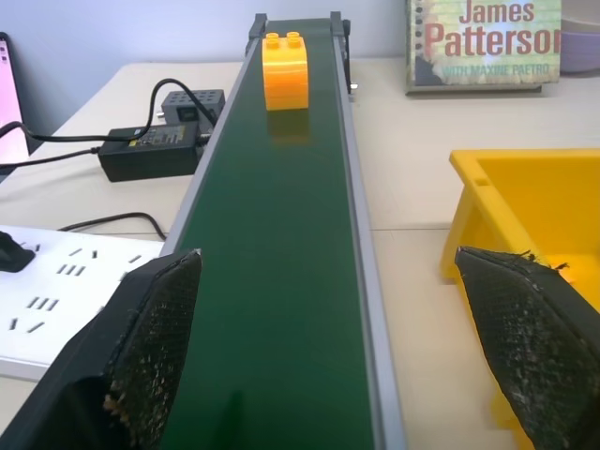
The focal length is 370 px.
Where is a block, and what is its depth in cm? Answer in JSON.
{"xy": [286, 71], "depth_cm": 26.3}
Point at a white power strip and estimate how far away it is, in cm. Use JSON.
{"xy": [57, 300], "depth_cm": 20.7}
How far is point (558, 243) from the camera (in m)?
0.238
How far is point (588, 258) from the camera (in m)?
0.243
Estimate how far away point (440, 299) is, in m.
0.226
